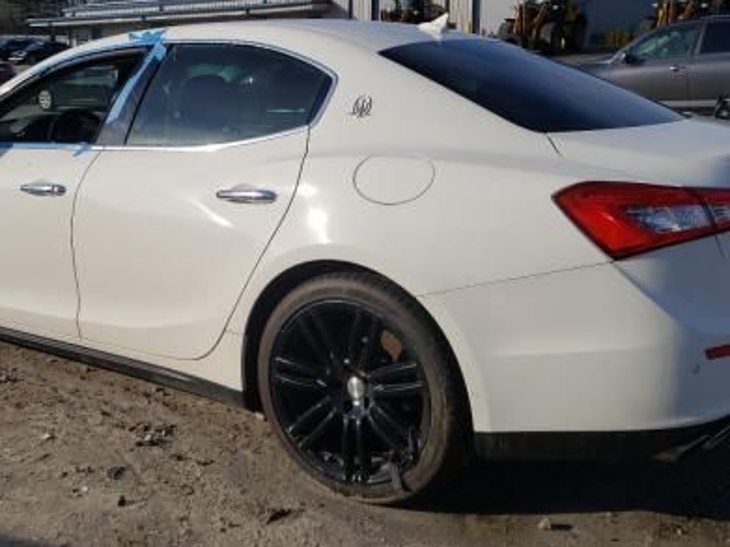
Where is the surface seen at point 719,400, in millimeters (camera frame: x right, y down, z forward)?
(986, 354, 2722)

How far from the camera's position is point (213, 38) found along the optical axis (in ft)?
11.9

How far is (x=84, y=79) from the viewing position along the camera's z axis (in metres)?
3.95

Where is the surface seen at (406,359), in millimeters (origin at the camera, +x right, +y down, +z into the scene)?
(124, 265, 2920)

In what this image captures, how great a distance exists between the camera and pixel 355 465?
313 centimetres

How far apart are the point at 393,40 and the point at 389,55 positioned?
20cm

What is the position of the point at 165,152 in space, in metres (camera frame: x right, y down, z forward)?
(-0.76, -0.46, 3.49)

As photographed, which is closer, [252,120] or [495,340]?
[495,340]

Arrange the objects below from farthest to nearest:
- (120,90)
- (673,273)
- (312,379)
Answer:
(120,90) > (312,379) > (673,273)

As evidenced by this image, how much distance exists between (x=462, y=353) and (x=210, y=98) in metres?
1.44

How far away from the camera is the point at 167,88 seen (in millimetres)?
3628

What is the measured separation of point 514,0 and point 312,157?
34498 mm

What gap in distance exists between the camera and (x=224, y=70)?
3505 millimetres

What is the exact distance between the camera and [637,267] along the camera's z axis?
2589mm

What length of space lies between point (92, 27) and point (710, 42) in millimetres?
38896

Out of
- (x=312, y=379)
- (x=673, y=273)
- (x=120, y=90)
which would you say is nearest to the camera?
(x=673, y=273)

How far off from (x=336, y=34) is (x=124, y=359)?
4.90 feet

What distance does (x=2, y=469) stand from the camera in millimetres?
3328

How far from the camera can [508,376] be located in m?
2.74

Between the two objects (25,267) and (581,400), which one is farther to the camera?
(25,267)

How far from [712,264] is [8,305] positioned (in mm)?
2815

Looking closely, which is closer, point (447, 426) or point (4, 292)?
point (447, 426)

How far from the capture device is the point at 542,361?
2706mm
